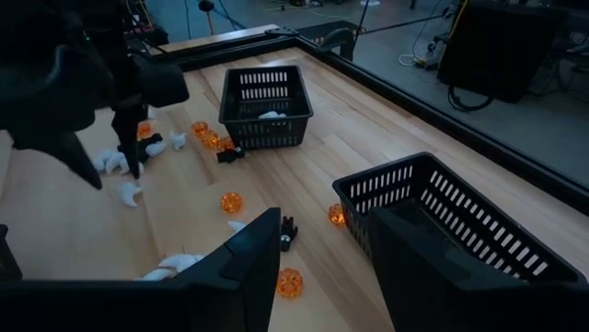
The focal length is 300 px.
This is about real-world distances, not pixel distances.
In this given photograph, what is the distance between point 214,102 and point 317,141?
0.196 m

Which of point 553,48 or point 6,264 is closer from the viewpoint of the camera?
point 6,264

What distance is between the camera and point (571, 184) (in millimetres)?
318

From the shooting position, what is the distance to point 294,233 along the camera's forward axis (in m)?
0.287

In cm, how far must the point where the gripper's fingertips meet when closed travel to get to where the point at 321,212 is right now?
20.8

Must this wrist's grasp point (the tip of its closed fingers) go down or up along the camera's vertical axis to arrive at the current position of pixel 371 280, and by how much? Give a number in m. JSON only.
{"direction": "down", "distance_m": 0.079}

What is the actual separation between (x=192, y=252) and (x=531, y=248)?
0.923 feet

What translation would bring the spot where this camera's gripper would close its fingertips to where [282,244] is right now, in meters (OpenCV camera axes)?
(-0.025, 0.053, 0.166)

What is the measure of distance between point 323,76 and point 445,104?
189.5 centimetres

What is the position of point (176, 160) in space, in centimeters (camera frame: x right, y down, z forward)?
(-15.6, -0.7, 38.0)

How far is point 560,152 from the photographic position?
175.0cm

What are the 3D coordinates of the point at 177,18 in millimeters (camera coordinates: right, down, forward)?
(-1265, -1538, 3098)

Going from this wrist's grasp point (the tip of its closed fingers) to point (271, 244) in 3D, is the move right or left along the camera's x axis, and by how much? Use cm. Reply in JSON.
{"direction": "left", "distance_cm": 1.8}

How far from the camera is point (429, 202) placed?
1.004ft

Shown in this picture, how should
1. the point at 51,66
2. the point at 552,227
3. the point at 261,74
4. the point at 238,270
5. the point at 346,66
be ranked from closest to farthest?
the point at 238,270
the point at 51,66
the point at 552,227
the point at 261,74
the point at 346,66

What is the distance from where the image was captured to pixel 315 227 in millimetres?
299

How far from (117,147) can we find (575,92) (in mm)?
3114

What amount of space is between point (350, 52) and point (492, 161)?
389 millimetres

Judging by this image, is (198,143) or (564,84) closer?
(198,143)

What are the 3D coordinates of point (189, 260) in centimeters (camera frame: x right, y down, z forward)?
(-9.6, 8.2, 26.2)

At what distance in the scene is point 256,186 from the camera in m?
0.344

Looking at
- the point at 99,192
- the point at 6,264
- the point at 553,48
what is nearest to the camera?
the point at 6,264

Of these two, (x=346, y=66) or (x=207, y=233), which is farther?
(x=346, y=66)

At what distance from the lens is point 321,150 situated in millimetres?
393

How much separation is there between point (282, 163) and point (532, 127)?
2.225 m

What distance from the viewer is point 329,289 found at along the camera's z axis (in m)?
0.250

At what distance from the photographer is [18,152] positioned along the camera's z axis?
396mm
